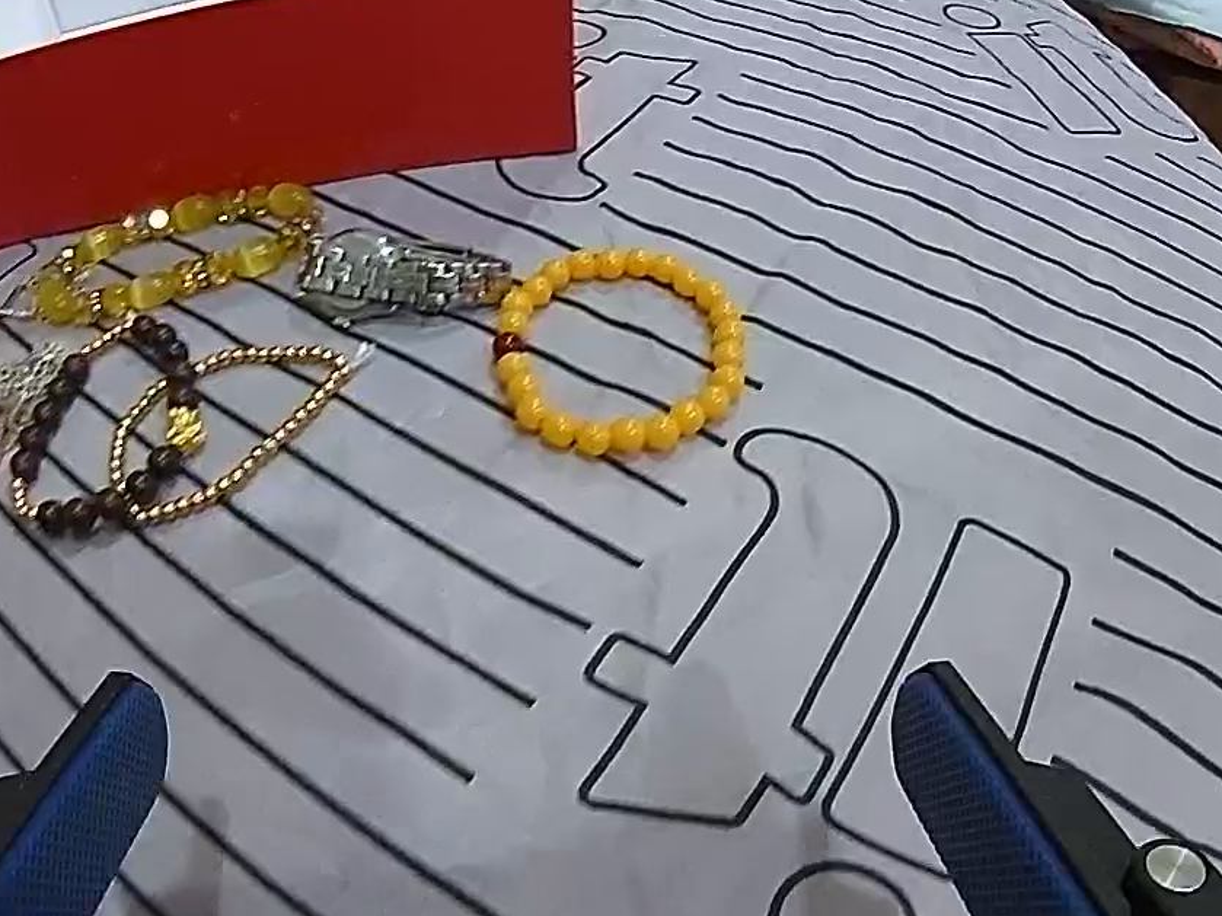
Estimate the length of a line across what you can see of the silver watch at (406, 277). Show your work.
Real size ~ 5.5 cm
Opposite edges: (297, 277), (510, 277)
Size in the image = 510 - 297 = 213 px
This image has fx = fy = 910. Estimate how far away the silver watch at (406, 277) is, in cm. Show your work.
Distance = focal length * real size / size in the image = 910 * 5.5 / 213 = 23.5 cm
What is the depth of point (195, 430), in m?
0.200
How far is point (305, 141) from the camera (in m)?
0.254
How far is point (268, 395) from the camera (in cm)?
21.4
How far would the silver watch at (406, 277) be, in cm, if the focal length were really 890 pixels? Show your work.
Distance = focal length * real size / size in the image = 890 * 5.5 / 213 = 23.0 cm
